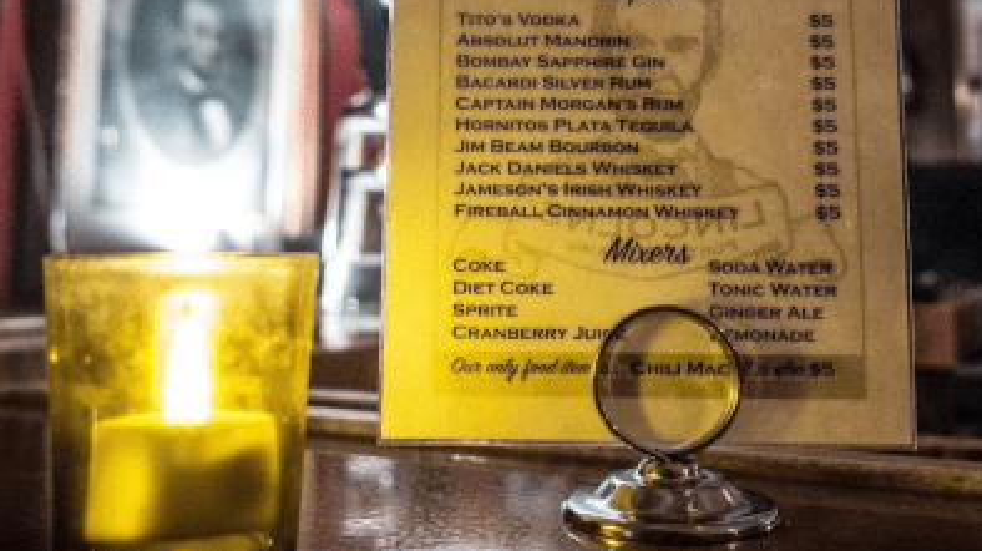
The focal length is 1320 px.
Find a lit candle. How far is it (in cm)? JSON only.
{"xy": [183, 452], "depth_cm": 32.5}
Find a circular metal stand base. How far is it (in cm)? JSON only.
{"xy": [669, 507], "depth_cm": 35.9}
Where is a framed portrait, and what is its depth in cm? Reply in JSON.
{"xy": [180, 41], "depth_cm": 185.3}
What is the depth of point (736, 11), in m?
0.404
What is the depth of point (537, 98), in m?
0.400
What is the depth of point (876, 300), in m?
0.390
